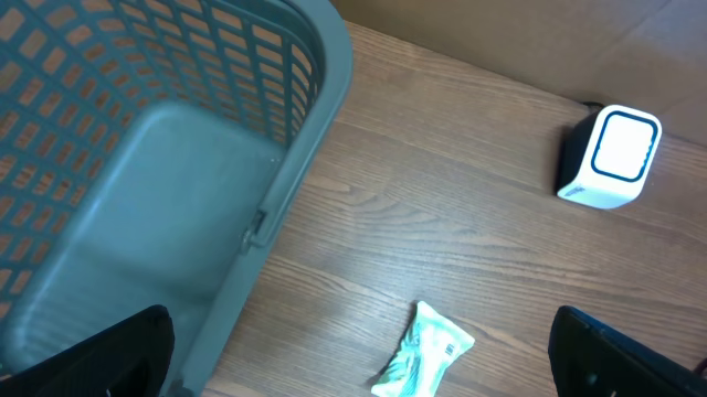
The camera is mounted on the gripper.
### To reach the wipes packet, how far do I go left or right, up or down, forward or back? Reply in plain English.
Looks like 98 millimetres to the right, 277 millimetres down and 246 millimetres forward.

